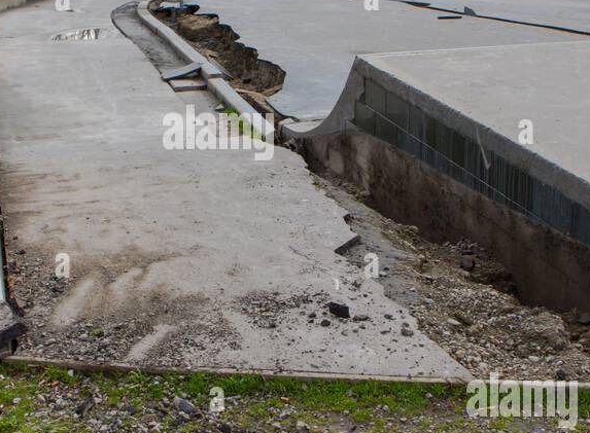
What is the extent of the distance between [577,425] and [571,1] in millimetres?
17649

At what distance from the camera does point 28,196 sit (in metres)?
8.47

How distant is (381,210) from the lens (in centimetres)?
891

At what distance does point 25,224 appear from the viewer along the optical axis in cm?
769

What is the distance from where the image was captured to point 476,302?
648 cm

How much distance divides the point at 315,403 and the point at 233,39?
12.2 meters

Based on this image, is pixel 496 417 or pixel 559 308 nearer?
pixel 496 417

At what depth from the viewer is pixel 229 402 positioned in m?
4.79

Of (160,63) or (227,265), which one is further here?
(160,63)

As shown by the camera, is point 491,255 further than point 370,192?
No

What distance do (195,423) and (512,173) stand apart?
3299 mm

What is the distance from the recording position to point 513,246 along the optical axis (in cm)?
704

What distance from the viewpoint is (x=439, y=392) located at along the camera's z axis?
16.0 ft

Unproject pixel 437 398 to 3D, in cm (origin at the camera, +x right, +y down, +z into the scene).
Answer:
(66, 85, 484)

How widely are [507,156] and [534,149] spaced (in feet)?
0.89

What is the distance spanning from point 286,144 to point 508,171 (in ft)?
13.1

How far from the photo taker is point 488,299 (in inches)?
257

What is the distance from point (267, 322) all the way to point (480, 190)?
2.35 metres

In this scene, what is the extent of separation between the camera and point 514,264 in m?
7.05

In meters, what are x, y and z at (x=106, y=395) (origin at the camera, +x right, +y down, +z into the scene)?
(-0.91, 0.86, 4.85)

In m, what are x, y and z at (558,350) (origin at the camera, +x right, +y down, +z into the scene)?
(1.46, 0.74, 5.80)

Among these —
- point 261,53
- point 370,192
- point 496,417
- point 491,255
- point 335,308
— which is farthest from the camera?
point 261,53

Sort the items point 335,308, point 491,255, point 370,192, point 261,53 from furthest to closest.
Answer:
point 261,53
point 370,192
point 491,255
point 335,308
